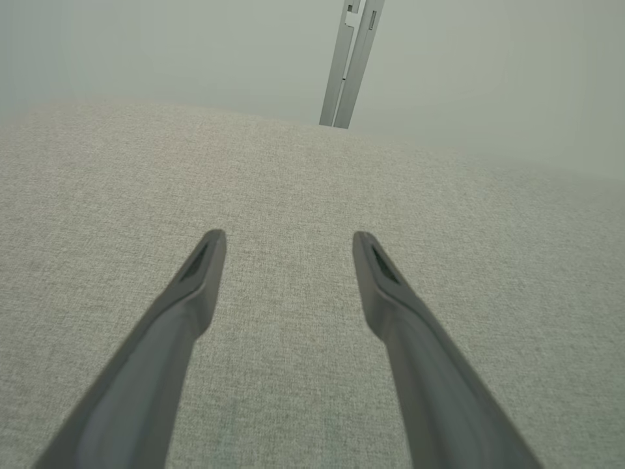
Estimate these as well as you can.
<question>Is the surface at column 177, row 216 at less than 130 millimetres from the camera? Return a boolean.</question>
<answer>false</answer>
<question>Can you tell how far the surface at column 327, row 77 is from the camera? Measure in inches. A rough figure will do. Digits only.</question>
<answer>28</answer>
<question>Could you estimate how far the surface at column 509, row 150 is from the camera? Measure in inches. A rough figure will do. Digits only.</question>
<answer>34</answer>
